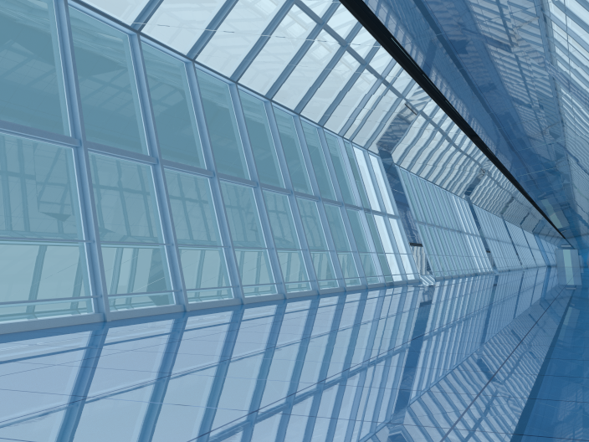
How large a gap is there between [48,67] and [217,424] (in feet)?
153

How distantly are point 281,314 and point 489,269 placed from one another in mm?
31534

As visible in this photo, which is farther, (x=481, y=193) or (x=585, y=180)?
(x=481, y=193)

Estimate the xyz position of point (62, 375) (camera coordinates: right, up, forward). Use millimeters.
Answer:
(-1551, -973, 5277)

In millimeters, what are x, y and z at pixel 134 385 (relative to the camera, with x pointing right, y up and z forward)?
(-991, -960, 4904)

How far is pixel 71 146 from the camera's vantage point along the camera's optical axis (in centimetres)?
982

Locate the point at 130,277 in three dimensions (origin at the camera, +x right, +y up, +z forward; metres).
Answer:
(-8.60, -2.74, 39.74)

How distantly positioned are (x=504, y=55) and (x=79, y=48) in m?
39.8

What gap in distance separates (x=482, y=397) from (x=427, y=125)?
42.3ft

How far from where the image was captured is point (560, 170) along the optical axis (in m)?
26.8

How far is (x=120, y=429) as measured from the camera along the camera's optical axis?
3698 mm

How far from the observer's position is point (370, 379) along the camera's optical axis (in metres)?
5.20

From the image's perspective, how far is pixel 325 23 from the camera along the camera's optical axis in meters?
9.06

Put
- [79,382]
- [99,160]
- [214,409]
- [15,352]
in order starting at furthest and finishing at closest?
[99,160]
[15,352]
[79,382]
[214,409]

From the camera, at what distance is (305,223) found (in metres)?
35.8

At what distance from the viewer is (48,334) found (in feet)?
26.0

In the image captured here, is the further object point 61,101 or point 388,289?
point 61,101

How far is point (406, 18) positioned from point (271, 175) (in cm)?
2814

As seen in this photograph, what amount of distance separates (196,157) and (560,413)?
116 feet

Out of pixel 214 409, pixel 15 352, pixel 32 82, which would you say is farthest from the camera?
pixel 32 82

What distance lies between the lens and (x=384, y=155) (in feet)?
78.8

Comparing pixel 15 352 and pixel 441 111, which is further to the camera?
pixel 441 111

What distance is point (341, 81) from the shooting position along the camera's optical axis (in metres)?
13.1
